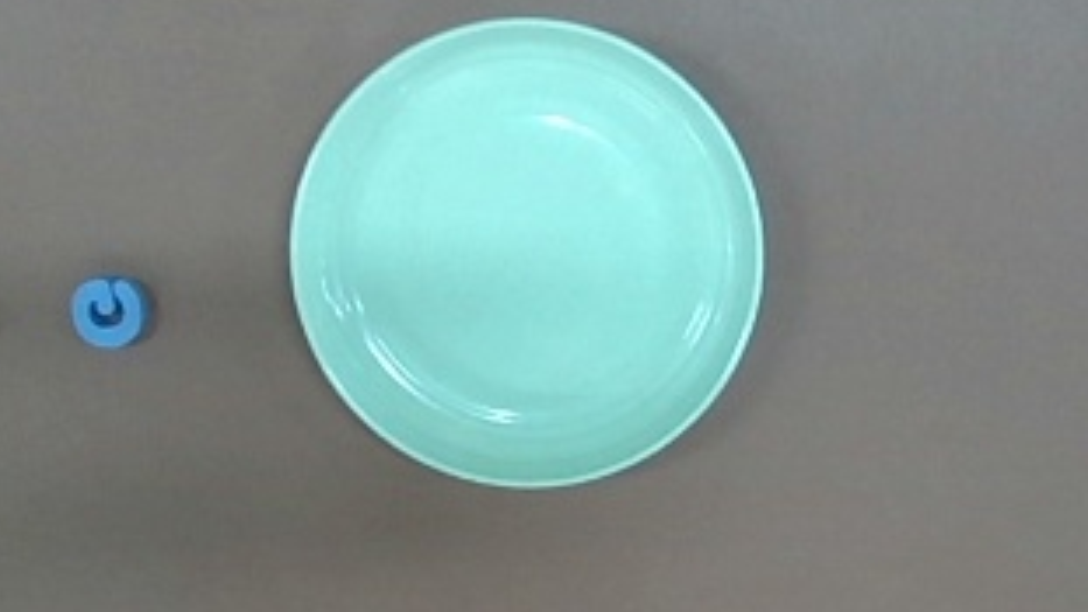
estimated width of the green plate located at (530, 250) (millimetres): 196
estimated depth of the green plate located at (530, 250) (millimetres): 587
